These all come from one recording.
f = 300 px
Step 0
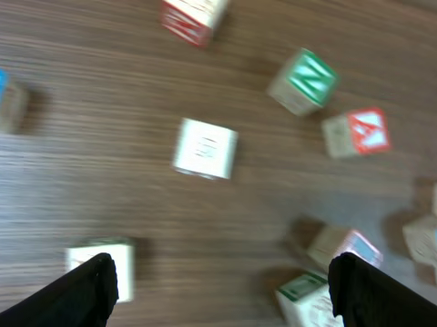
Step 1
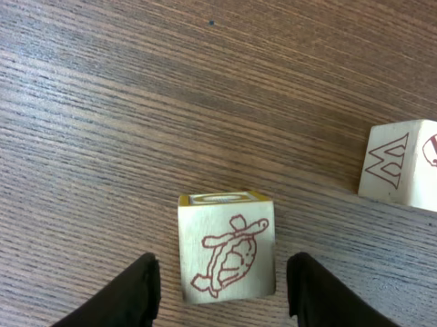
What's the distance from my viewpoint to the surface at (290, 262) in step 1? The camera is 9.8cm from the surface at (290, 262) in step 1.
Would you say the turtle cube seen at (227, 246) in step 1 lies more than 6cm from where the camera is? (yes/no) yes
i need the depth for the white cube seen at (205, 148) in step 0 Roughly 18.0cm.
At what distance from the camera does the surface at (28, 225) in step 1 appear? It's roughly 11.4cm from the lens.
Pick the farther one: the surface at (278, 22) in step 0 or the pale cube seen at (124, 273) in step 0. The farther one is the surface at (278, 22) in step 0.
